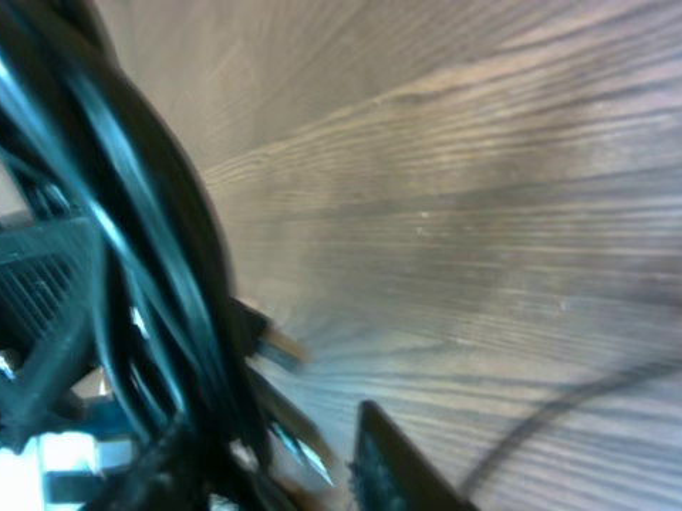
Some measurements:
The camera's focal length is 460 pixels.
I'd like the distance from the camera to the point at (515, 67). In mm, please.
around 241 mm
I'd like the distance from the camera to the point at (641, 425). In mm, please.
around 212 mm
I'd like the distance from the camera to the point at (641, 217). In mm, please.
around 204 mm
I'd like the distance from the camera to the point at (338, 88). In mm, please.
around 355 mm
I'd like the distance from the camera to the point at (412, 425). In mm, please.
around 326 mm
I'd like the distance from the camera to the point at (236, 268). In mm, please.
around 544 mm
